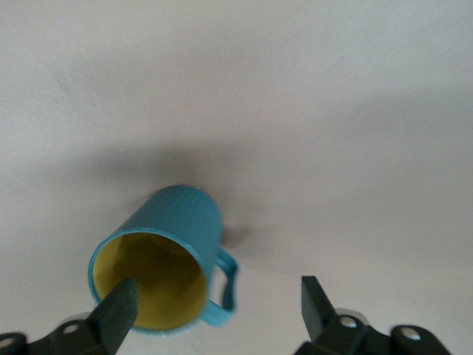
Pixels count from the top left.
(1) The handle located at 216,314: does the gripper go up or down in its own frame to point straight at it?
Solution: You'd move down.
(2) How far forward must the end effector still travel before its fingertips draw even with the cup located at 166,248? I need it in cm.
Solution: The cup located at 166,248: 10.0 cm.
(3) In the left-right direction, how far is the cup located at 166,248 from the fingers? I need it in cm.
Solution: Estimate: 5.5 cm left.
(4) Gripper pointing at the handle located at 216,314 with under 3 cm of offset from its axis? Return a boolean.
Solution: False
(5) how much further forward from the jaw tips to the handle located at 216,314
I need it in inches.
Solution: Approx. 1.8 in.
